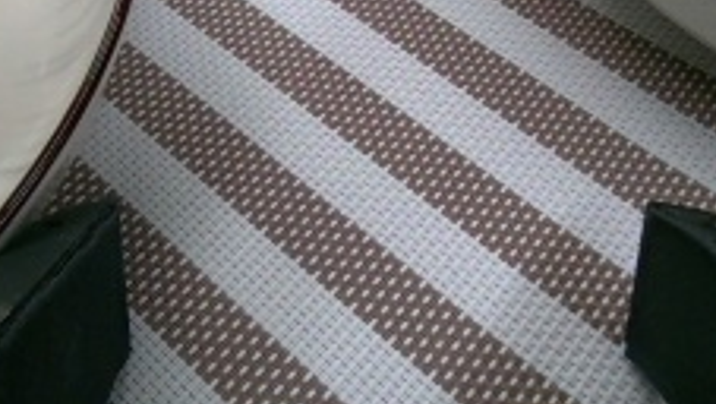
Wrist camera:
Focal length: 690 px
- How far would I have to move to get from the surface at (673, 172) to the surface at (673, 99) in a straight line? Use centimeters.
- 1.6 centimeters
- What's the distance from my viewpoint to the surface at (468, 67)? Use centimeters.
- 12.8 centimeters
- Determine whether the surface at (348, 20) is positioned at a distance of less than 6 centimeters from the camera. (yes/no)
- no
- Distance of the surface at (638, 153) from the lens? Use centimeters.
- 12.1 centimeters
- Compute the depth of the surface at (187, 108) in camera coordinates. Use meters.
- 0.121 meters
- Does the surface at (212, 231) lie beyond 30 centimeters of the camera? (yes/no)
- no
